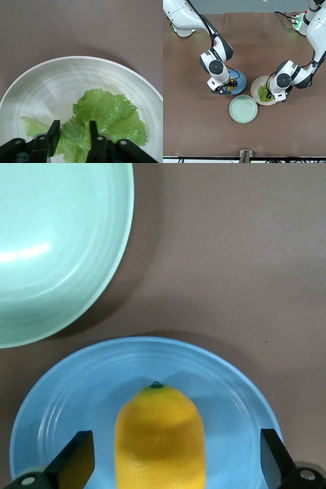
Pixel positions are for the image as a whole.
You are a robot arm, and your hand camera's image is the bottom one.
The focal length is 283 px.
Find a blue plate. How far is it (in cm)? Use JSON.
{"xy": [56, 396], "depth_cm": 20.7}
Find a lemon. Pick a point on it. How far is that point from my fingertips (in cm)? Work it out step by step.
Where the fingertips would meet: at (177, 434), depth ≈ 16.4 cm
Lemon: at (161, 444), depth ≈ 16.5 cm
Ahead = object depth - fingertip depth = 16.5 - 16.4 = 0.1 cm
Right of the fingertips ≈ -0.9 cm
Down from the fingertips ≈ 0.6 cm
Straight-line distance = √(ahead² + right² + down²) = √(0.1² + (-0.9)² + 0.6²) = 1.1 cm
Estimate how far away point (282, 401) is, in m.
0.221
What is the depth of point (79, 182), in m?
0.185
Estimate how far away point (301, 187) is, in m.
0.191
